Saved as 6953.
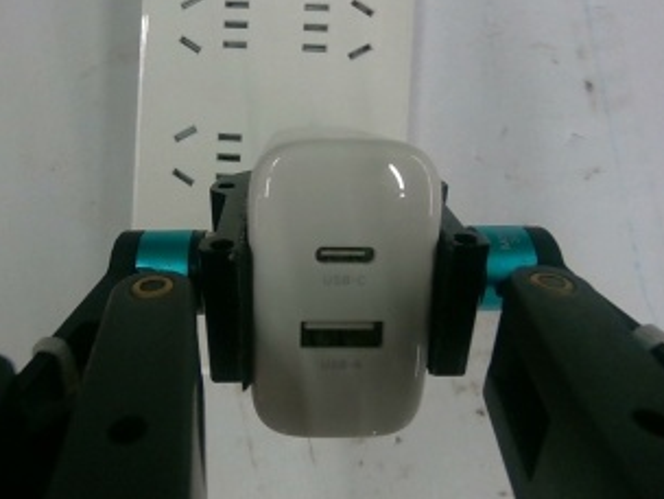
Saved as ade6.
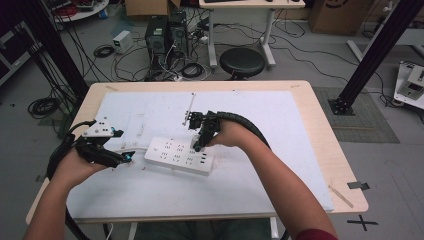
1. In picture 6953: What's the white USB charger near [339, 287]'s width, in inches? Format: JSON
{"result_in": 1.3}
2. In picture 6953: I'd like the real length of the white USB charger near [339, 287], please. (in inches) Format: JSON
{"result_in": 2.3}
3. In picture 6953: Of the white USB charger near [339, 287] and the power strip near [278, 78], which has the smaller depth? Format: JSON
{"result": "white USB charger"}
